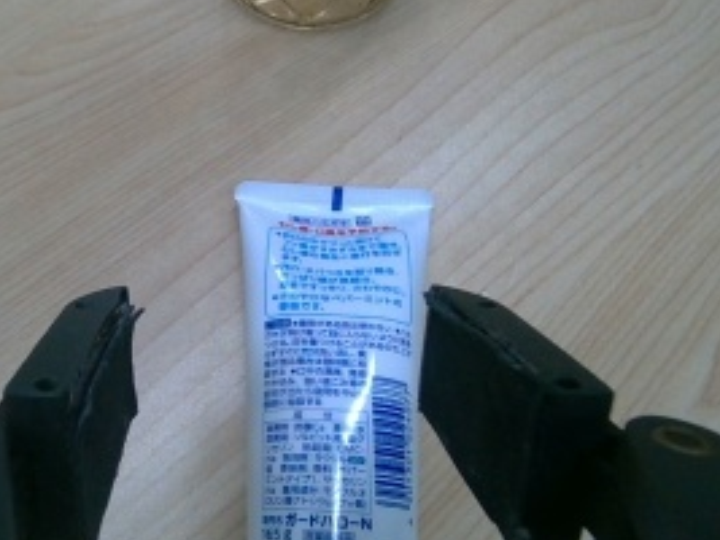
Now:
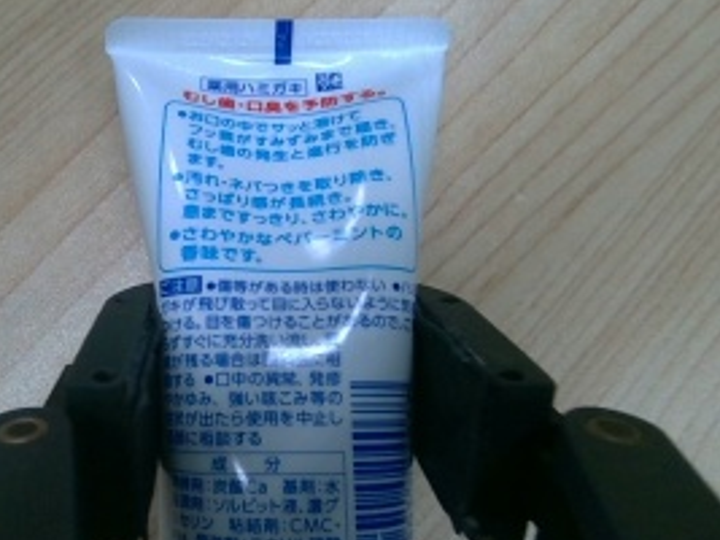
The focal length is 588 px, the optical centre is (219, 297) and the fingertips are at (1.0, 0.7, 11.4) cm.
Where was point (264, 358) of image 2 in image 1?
[324, 361]
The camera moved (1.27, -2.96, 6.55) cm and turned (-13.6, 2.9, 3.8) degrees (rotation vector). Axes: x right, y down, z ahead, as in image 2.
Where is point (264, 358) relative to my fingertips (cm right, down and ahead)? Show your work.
Same point in image 1: (324, 361)
Lens distortion: small
Corrected for the turn = (324, 361) rotated by (13.6, -2.9, -3.8) degrees = (293, 215)
Parallax in y = 215 − 358 = -143 px
Pixels from centre = 215 − 297 = -82 px
Depth = (focal length × move down − pixels from centre × move ahead) / parallax = (588 × (-2.96) − (-82) × 6.55) / (-143) = (-1740.48 − (-537.1)) / (-143) = -1203.38 / (-143) = 8.4 cm
Right of the camera = (x − centre x) × depth / focal length = (264 − 219) × 8.4 / 588 = 0.6 cm
Down from the camera = (y − centre y) × depth / focal length = (358 − 297) × 8.4 / 588 = 0.9 cm
From the fingertips = (right, down, depth) − fingertips = (0.6, 0.9, 8.4) − (1.0, 0.7, 11.4) = (-0.4, 0.2, -3.0) cm
Between the fingers? maybe
